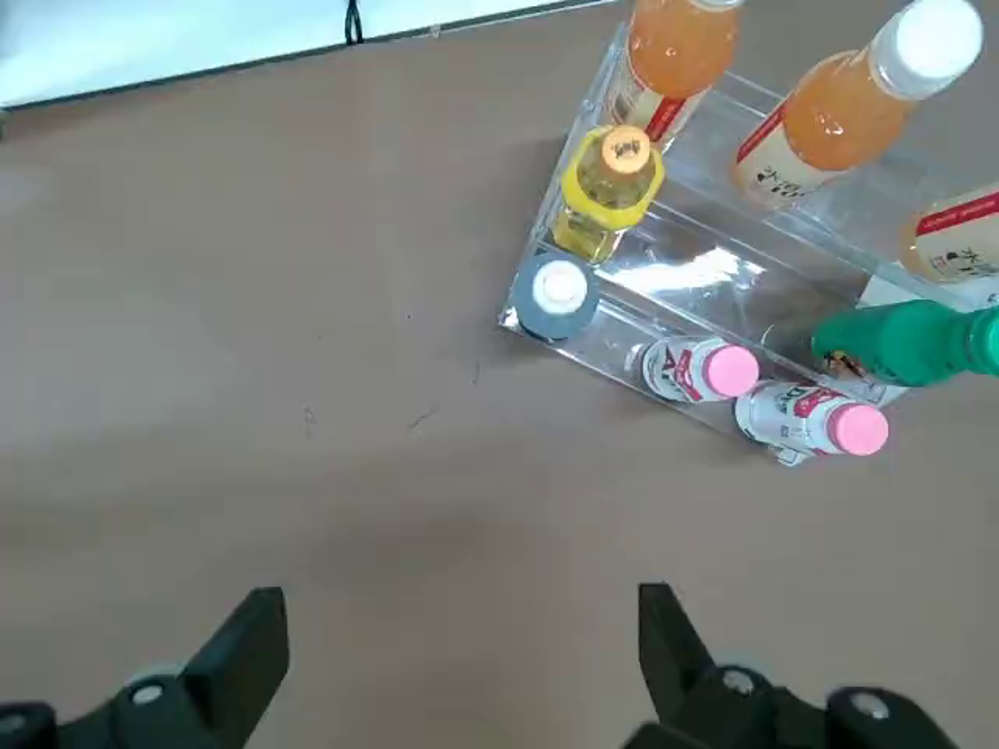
How far must I push the gripper forward so the fingertips line up with the orange cap at (626, 149), in mm? No need to be exact. Return JSON. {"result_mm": 212}
How far in front of the end effector tip, along its axis, is the small yellow bottle at (612, 180), in mm? No need to be exact. Return JSON. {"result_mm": 225}
What forward distance along the approach axis separates the fingertips from the green bottle at (913, 344), in mm? No need to be exact. Return JSON. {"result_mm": 276}
